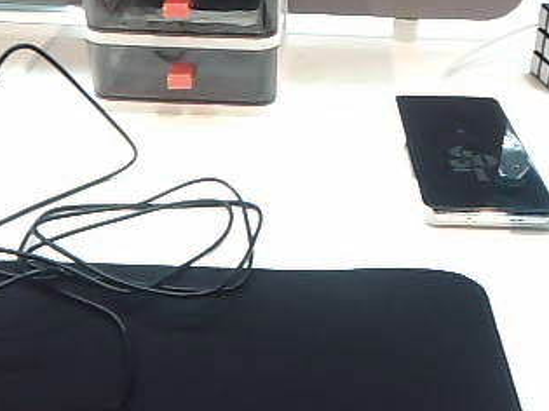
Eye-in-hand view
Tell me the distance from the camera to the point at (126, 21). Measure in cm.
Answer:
51.6
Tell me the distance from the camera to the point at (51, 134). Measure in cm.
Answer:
51.7
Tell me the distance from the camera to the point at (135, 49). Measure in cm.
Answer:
52.7
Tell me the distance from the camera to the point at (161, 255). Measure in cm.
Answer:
40.2
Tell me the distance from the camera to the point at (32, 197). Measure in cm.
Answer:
45.0
